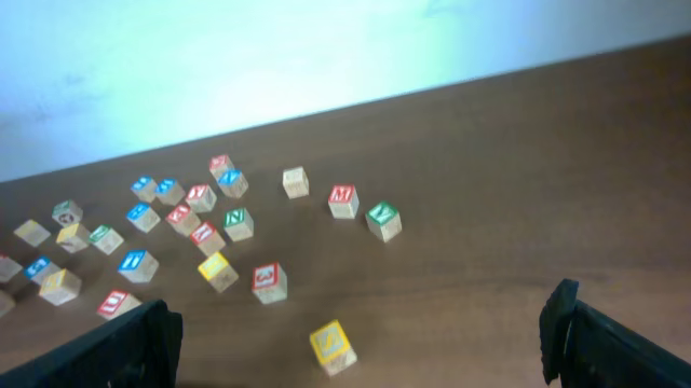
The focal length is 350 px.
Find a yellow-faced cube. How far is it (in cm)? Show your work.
Pixel: (61, 286)
Endpoints: (46, 278), (74, 296)
Size in pixels = √((74 − 46)² + (296 − 278)²) = 33 px
Physical size ≈ 4.5 cm
Depth = focal length × physical size / size in pixels = 350 × 4.5 / 33 = 47.7 cm
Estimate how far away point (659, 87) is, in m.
0.502
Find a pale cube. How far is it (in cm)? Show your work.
Pixel: (137, 267)
Endpoints: (128, 280), (148, 253)
Size in pixels = √((148 − 128)² + (280 − 253)²) = 34 px
Physical size ≈ 4.4 cm
Depth = focal length × physical size / size in pixels = 350 × 4.4 / 34 = 45.3 cm
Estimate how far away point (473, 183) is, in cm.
45.8
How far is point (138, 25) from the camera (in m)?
0.580
